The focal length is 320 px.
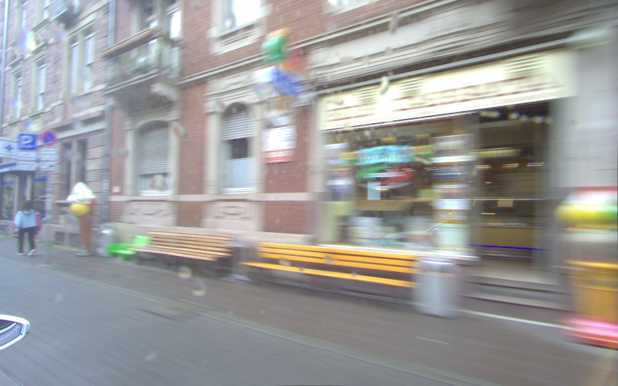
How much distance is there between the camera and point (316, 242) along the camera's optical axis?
5.85 meters

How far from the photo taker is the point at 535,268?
620 cm

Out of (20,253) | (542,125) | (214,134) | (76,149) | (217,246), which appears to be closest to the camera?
(542,125)

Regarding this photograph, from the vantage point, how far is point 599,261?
3.57 m

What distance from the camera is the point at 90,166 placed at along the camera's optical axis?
1017 centimetres

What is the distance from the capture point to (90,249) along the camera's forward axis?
9.34 m

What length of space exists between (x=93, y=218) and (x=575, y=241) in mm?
10983

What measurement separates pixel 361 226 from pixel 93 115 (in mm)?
9322

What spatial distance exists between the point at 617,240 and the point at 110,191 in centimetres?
1138

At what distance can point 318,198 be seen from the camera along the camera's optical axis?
19.3 feet

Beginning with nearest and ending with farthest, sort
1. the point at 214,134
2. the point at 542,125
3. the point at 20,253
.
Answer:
the point at 542,125 < the point at 214,134 < the point at 20,253

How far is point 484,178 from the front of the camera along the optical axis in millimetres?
9128

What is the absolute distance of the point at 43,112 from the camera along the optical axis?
41.8 feet

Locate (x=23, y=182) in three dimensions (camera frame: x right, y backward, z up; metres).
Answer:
(-12.58, -13.90, 0.69)

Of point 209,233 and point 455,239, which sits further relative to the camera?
point 209,233

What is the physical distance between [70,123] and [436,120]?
11.8 metres

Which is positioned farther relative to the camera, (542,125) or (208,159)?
(208,159)

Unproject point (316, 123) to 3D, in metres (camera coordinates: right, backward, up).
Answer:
(0.13, -5.99, 1.37)

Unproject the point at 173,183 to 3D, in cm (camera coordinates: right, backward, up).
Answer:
(-351, -812, 37)

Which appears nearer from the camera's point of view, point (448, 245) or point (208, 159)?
point (448, 245)

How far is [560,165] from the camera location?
14.4 feet

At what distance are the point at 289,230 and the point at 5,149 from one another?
14.1 m

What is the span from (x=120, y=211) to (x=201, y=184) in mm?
3677
